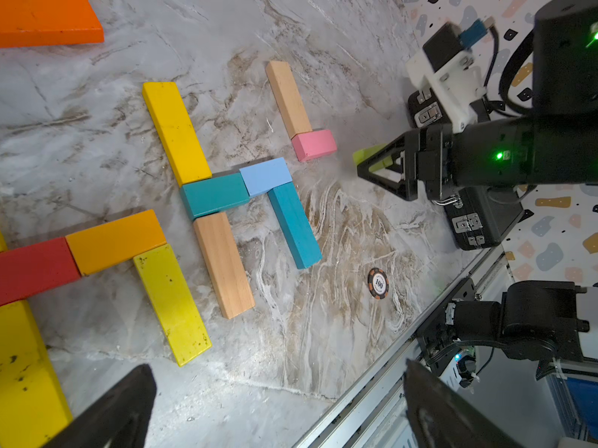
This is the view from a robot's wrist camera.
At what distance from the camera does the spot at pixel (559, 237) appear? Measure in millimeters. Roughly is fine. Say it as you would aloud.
Five hundred seventy millimetres
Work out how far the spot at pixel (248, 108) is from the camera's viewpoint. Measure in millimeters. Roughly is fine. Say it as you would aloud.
Two hundred ninety-five millimetres
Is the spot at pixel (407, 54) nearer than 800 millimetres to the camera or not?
Yes
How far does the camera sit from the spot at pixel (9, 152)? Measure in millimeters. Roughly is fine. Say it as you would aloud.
One hundred sixty-four millimetres
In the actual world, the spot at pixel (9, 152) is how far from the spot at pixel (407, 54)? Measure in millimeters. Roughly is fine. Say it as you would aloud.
Six hundred sixty-three millimetres
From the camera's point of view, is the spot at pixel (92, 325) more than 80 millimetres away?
Yes
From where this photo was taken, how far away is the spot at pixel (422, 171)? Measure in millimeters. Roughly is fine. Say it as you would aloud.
Two hundred sixty-four millimetres
